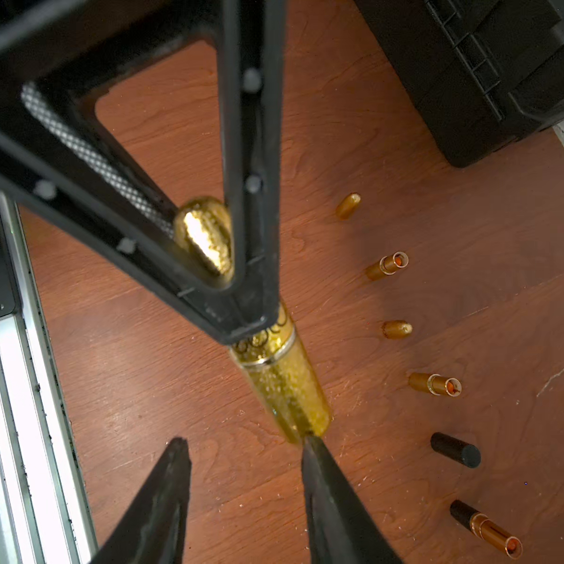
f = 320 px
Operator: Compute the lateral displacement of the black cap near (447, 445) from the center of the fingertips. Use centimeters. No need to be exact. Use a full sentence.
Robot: In the left-right direction, the black cap near (447, 445) is displaced from the claw by 20 centimeters to the right.
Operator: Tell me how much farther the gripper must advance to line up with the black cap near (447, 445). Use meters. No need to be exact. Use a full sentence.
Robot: The black cap near (447, 445) lies ahead of the gripper tips, along the gripper axis, by 0.16 meters.
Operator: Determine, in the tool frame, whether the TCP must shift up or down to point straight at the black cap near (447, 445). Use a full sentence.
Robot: To aim directly at the black cap near (447, 445), the end effector must shift, in its own frame, down.
